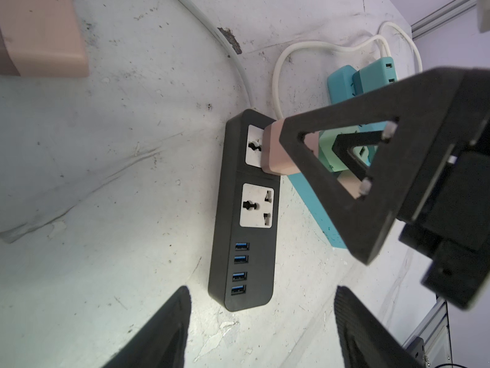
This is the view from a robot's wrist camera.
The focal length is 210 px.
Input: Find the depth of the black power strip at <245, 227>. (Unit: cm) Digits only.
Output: 17.6
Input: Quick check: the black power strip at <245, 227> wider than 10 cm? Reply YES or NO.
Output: NO.
